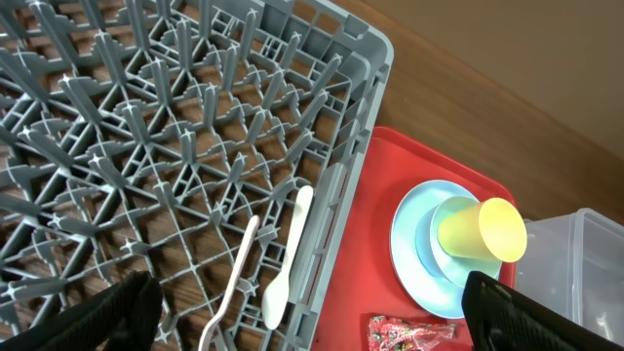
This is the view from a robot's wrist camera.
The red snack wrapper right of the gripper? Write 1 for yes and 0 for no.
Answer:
1
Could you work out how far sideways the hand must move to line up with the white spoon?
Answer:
left: 2.3 cm
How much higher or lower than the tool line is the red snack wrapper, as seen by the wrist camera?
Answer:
down: 27.5 cm
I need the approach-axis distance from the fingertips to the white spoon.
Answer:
19.9 cm
